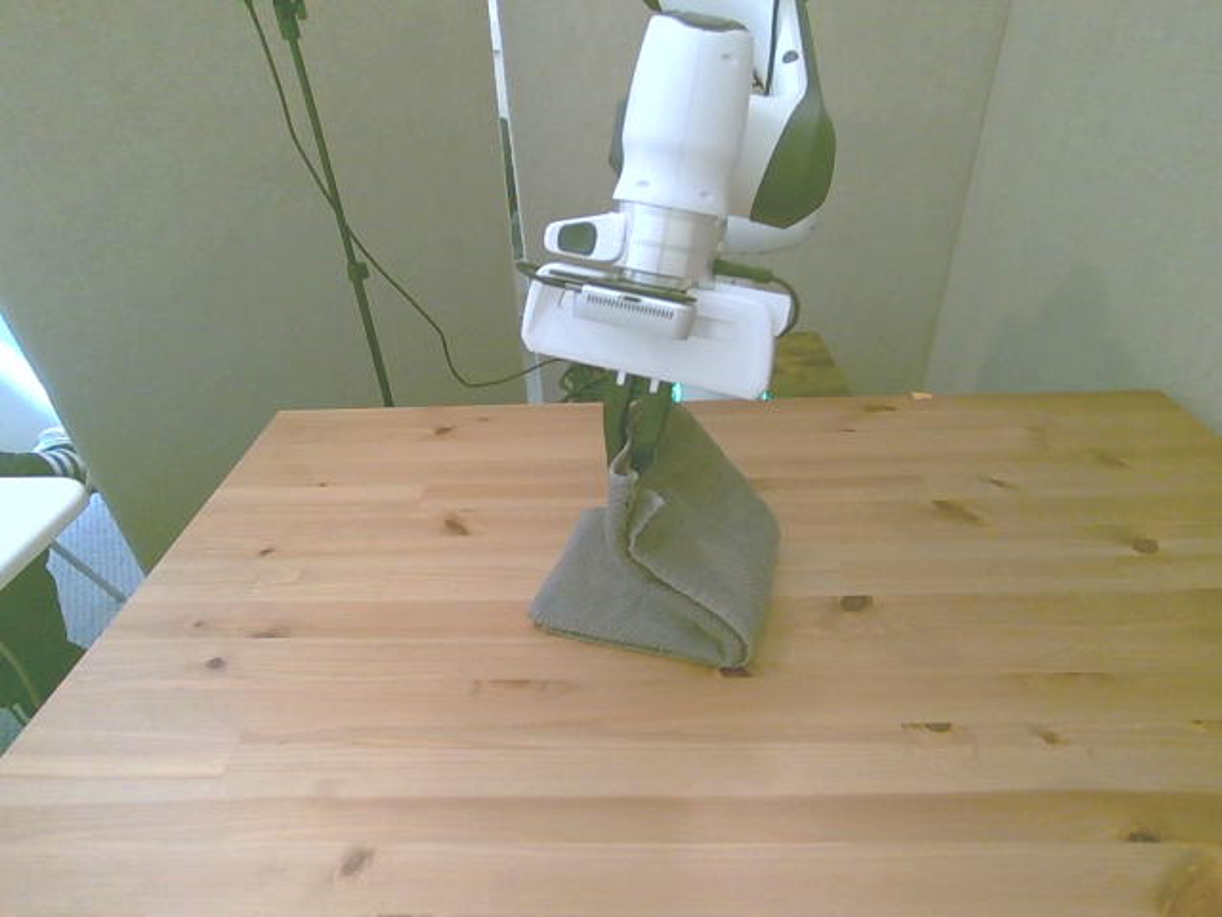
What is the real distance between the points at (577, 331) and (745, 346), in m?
0.132
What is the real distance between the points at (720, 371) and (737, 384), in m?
0.016
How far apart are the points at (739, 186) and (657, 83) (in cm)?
12.3
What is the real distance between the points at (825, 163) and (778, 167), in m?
0.041
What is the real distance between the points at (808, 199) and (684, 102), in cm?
15.4
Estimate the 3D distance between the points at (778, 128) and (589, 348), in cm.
22.5
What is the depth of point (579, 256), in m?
0.554
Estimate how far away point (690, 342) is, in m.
0.559
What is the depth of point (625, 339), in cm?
57.3
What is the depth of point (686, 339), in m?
0.559
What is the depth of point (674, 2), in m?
0.700
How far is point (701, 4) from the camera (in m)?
0.684
